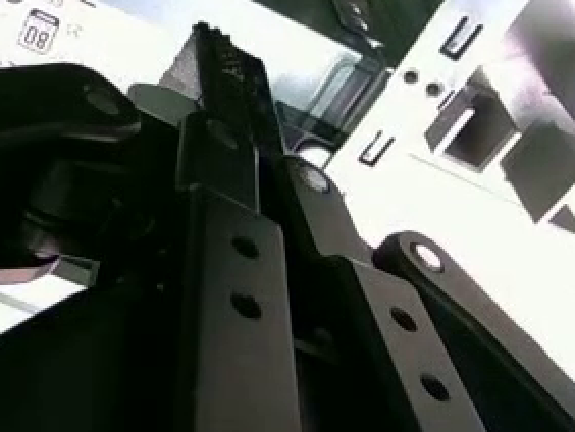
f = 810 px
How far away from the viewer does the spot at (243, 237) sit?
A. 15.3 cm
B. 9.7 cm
B. 9.7 cm
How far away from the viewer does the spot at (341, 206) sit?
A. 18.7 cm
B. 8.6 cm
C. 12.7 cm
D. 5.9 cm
C. 12.7 cm
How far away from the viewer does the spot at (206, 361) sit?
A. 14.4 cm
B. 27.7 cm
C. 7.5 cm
C. 7.5 cm
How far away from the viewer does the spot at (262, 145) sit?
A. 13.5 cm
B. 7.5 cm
A. 13.5 cm
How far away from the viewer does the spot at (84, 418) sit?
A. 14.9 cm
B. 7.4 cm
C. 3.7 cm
B. 7.4 cm
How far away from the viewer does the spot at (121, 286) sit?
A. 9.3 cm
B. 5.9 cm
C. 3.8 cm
A. 9.3 cm
